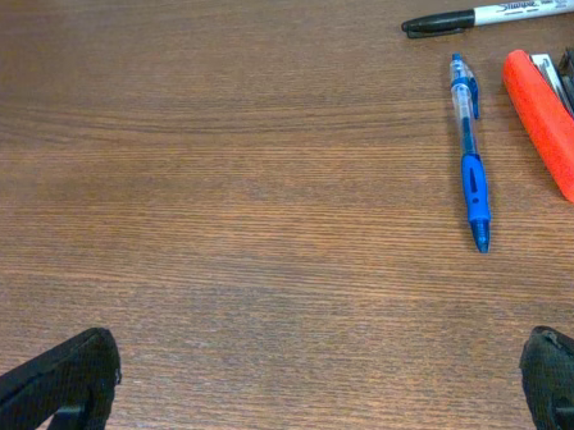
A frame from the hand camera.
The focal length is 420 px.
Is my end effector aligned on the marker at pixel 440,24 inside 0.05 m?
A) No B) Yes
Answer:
A
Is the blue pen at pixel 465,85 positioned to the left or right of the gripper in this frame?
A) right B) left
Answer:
A
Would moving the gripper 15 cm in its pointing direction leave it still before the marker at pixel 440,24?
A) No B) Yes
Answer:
B
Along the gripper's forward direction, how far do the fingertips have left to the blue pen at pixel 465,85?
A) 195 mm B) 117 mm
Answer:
A
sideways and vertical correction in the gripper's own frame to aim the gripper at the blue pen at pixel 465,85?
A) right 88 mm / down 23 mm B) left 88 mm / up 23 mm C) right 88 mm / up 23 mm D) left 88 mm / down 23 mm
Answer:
C
